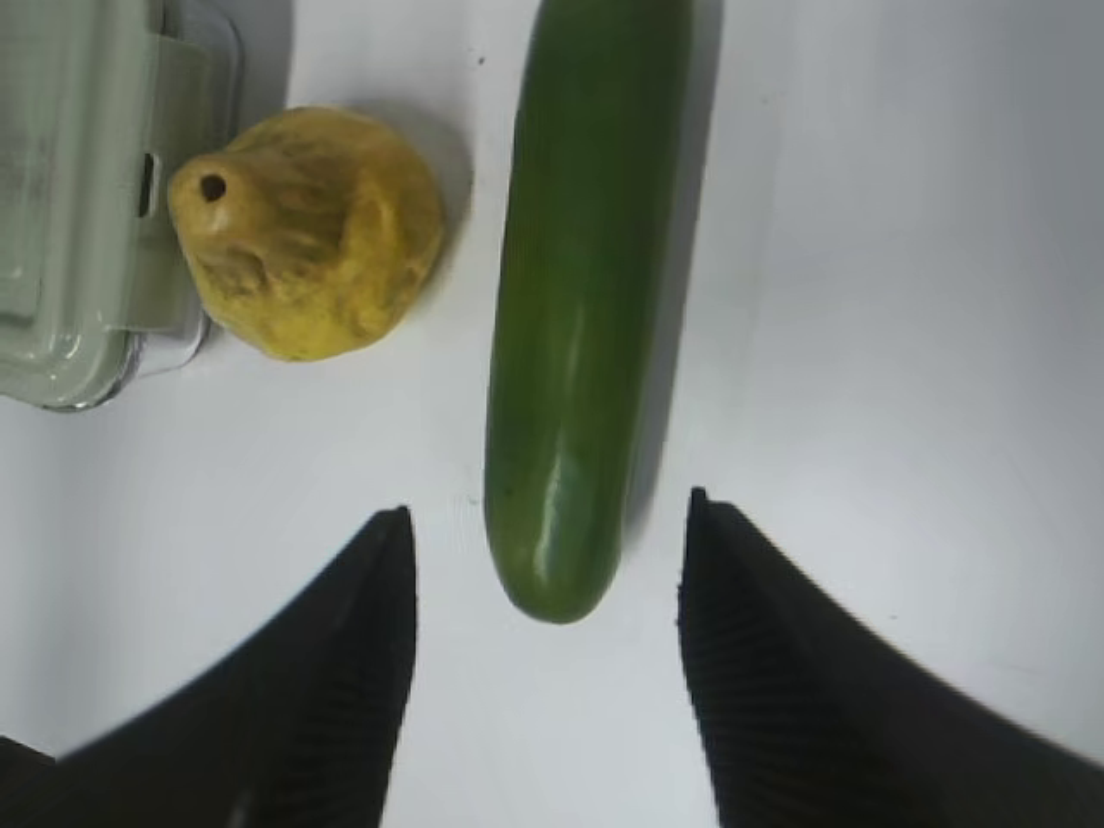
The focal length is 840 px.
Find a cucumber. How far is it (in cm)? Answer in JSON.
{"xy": [578, 294], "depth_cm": 20.3}
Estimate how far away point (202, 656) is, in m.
0.315
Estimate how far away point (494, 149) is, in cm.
25.5
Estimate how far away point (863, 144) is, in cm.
21.3
